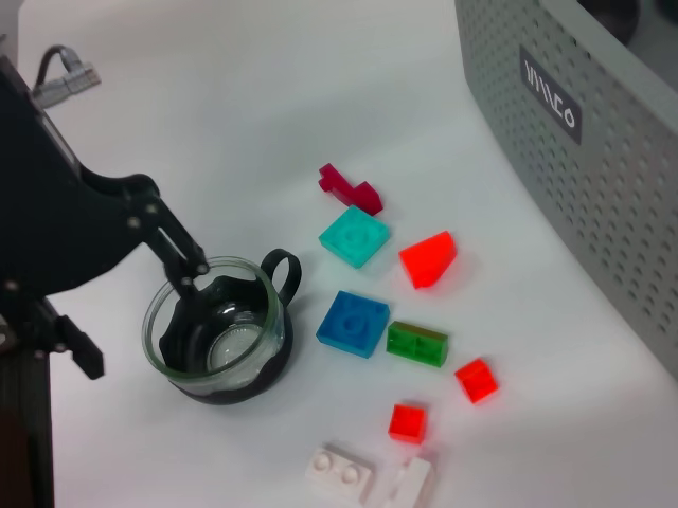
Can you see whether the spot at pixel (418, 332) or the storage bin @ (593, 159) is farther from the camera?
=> the spot at pixel (418, 332)
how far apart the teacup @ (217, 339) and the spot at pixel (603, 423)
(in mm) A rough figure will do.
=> roughly 212 mm
